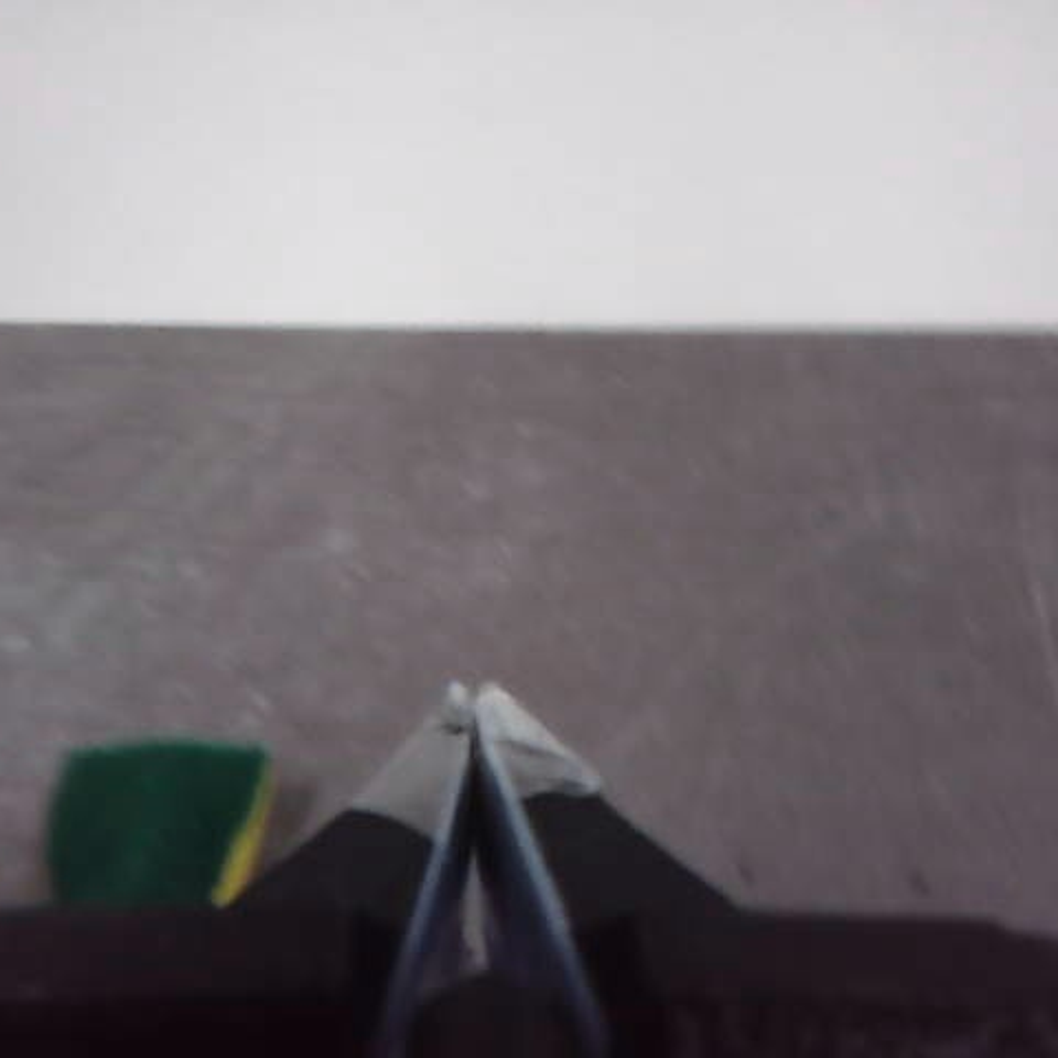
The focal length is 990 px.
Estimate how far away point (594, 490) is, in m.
0.550
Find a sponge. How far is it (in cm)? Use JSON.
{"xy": [157, 825], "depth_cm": 30.7}
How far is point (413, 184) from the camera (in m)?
0.749
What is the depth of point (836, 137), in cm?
68.8
